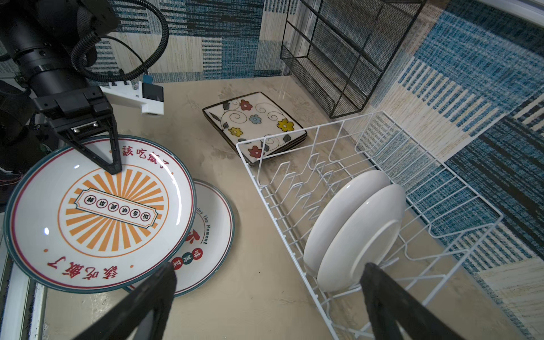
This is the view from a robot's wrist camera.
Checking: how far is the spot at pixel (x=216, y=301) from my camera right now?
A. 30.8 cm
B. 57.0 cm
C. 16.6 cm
A. 30.8 cm
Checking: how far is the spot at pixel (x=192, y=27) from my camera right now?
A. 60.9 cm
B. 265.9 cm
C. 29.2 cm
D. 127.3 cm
A. 60.9 cm
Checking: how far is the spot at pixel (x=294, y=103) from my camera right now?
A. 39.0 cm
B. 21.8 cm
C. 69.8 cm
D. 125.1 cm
C. 69.8 cm
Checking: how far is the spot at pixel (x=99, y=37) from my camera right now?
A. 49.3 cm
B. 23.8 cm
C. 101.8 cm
B. 23.8 cm
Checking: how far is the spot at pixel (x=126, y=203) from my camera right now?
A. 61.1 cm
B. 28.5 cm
B. 28.5 cm
